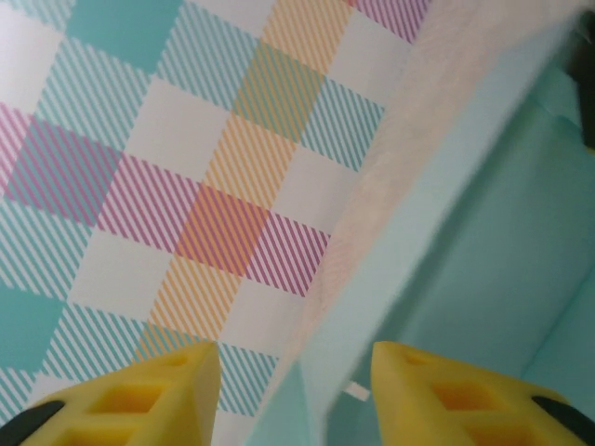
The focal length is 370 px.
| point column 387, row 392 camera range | 3.3 inches |
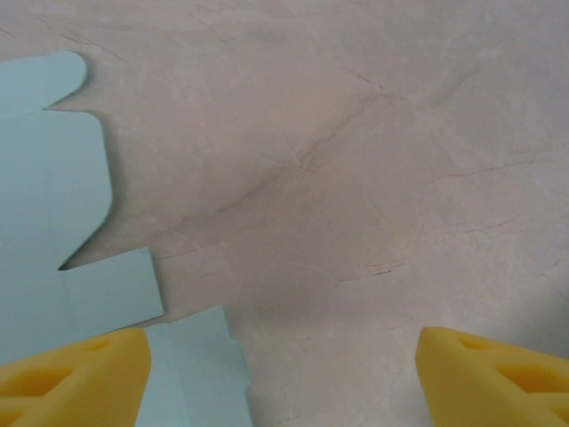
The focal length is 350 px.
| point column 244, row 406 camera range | 6.4 inches |
